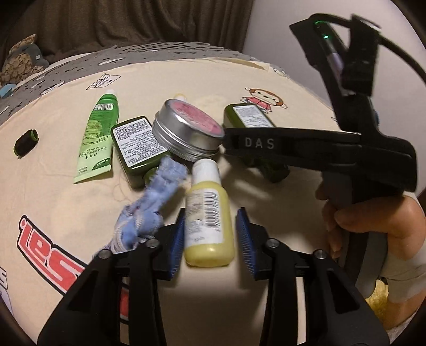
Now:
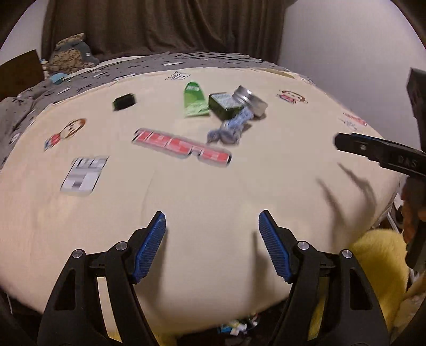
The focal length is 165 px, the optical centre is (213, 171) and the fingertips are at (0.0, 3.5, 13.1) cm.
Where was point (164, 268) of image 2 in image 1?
out of view
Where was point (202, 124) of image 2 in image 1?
[94, 207]
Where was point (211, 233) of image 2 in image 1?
out of view
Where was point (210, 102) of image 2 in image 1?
[112, 142]
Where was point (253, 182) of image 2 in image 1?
out of view
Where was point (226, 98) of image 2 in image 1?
[138, 134]
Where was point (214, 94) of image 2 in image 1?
[121, 124]
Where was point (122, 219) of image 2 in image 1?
out of view
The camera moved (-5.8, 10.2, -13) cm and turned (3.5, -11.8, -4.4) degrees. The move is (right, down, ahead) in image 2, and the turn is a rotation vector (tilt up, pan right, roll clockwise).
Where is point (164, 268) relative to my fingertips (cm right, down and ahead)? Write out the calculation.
In image 1: out of view, so can't triangulate
Depth by eye ≈ 11.1 cm
Right of the camera ≈ -3.9 cm
Down from the camera ≈ 7.8 cm
Offset = (right, down, depth) − fingertips = (-3.9, 7.8, 11.1) − (0.0, 3.5, 13.1) = (-3.9, 4.3, -2.0) cm
Between the fingers? no
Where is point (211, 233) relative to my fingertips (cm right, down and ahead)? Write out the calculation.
In image 1: out of view, so can't triangulate
Depth by eye ≈ 13.4 cm
Right of the camera ≈ -0.2 cm
Down from the camera ≈ 5.3 cm
Offset = (right, down, depth) − fingertips = (-0.2, 5.3, 13.4) − (0.0, 3.5, 13.1) = (-0.2, 1.8, 0.3) cm
Between the fingers? no
